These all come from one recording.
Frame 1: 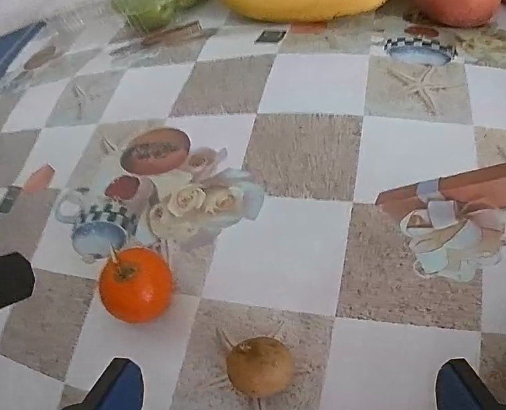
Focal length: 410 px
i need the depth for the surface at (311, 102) Roughly 25.1 cm.
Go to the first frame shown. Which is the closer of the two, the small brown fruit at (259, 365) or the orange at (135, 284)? The small brown fruit.
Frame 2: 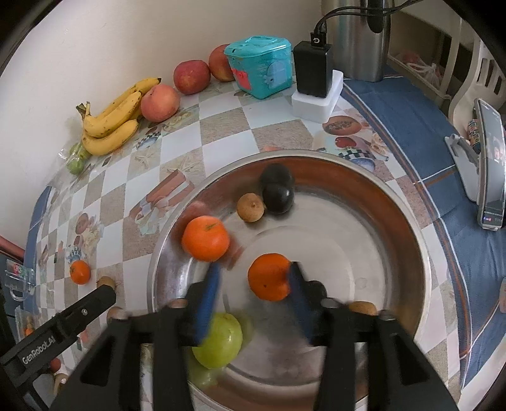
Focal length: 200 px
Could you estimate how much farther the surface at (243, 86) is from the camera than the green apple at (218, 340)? Roughly 13.6 cm.
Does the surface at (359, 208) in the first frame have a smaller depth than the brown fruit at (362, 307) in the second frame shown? Nope.
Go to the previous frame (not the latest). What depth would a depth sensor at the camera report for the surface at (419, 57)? Roughly 25.5 cm.
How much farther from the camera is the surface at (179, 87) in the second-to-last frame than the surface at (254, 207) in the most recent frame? 13.1 cm.
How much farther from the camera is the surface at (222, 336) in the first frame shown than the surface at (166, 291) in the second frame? 3.1 cm.
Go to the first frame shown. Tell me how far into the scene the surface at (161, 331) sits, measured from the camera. Roughly 19.2 cm.
